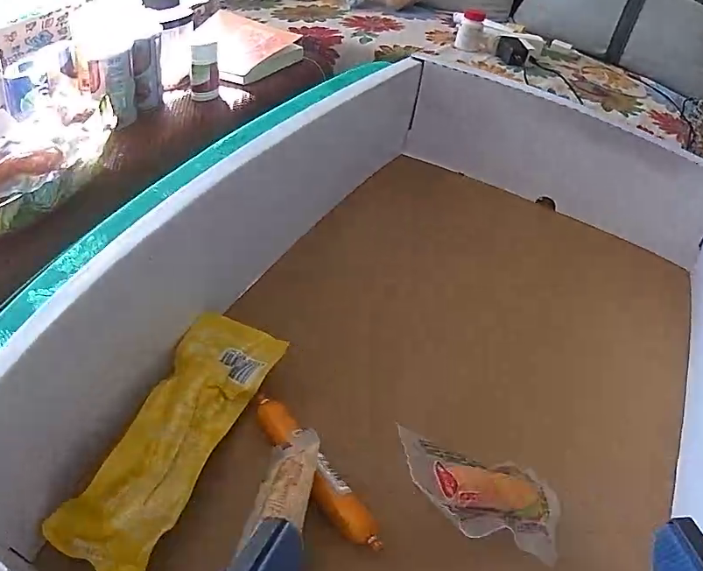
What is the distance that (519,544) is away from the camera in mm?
238

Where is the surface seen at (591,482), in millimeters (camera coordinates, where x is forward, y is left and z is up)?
(264, -132, -108)

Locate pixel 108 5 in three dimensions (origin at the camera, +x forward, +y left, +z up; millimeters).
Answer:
(722, 409, 456)

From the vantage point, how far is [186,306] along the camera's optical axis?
0.299m

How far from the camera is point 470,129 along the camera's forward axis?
1.534 ft

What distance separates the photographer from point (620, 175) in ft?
1.365

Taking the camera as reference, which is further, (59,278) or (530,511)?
(59,278)

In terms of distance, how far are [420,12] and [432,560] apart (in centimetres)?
133.4

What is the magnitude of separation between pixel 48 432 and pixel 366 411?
0.561 feet

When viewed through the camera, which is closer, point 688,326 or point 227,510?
point 227,510

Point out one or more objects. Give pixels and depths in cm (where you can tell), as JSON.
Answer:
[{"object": "orange sausage stick", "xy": [319, 485], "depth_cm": 25.1}, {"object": "clear-wrapped sausage", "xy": [490, 491]}, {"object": "yellow packet", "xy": [166, 454], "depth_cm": 24.6}]

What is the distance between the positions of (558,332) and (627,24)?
3.724ft

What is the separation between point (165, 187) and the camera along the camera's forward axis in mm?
449

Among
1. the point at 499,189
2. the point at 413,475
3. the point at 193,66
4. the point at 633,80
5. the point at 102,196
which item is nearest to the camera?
the point at 413,475

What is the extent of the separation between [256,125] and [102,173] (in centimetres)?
22.3

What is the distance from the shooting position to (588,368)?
1.069 feet

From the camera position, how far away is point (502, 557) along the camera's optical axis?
0.766ft

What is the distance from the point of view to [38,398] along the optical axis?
0.208 meters
